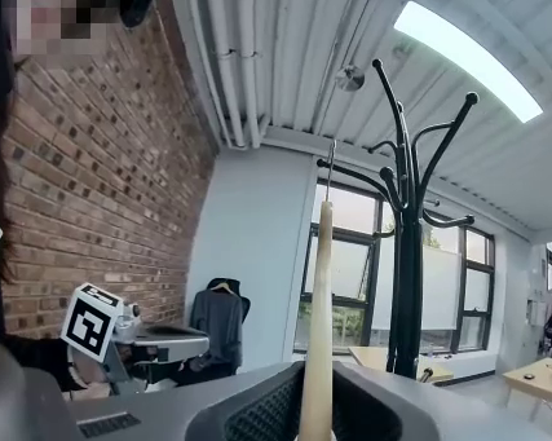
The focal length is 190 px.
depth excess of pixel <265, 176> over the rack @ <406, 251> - 190 cm.
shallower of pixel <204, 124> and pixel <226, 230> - Pixel <204, 124>.
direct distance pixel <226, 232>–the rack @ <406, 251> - 189 cm.
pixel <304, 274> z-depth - 210 cm.
